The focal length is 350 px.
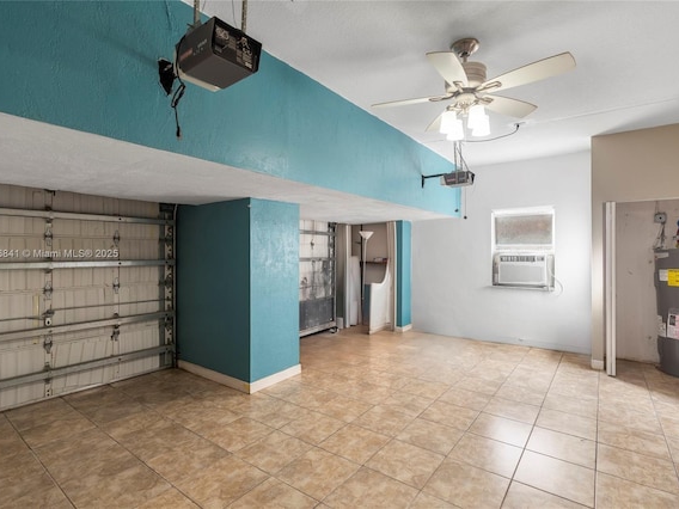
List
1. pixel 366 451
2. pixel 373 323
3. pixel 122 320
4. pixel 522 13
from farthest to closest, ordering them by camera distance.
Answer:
1. pixel 373 323
2. pixel 122 320
3. pixel 366 451
4. pixel 522 13

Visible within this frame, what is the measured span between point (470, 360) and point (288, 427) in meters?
2.84

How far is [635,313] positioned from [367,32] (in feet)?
16.3

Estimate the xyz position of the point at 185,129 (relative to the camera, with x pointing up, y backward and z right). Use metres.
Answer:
(0.77, -2.18, -0.95)

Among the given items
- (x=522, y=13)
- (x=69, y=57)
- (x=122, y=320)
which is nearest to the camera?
(x=69, y=57)

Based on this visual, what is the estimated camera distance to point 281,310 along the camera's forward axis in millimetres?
3984

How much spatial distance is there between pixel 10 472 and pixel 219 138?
263 centimetres

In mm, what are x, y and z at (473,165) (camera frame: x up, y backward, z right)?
(1494, -5806, 2257)

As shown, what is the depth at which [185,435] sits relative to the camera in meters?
2.83

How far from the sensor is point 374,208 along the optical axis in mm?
4693

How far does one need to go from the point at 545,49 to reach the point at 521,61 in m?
0.18

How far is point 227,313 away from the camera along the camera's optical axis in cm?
386

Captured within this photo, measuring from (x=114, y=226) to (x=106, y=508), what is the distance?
2.95m

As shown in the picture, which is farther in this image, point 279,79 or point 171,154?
point 279,79

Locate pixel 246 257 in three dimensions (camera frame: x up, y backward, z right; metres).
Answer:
(-0.03, -3.67, -0.96)

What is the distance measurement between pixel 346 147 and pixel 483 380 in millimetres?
3010

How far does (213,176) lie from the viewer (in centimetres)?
275

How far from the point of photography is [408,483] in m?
2.20

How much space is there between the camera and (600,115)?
364cm

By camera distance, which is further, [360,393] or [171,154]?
[360,393]

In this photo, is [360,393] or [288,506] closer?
[288,506]

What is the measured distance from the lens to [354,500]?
206cm

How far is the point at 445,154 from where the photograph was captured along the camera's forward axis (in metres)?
5.41
